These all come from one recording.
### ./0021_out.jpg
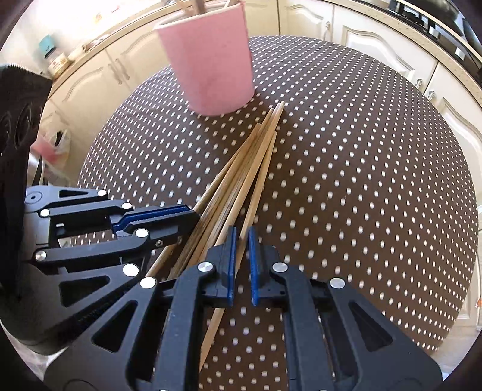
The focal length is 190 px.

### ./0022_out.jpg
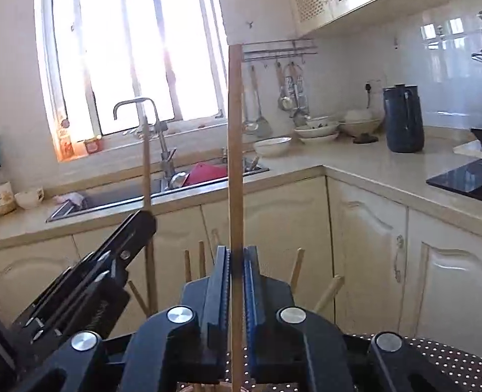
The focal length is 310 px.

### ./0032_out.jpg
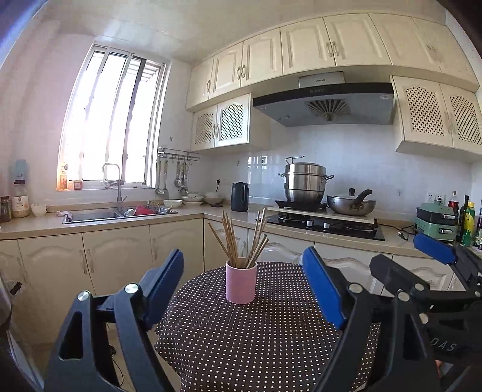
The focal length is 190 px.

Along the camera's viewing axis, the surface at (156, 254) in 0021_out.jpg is 121 mm out.
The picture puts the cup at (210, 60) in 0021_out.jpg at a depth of 119 mm.
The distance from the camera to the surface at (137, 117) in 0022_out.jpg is 1426 mm.
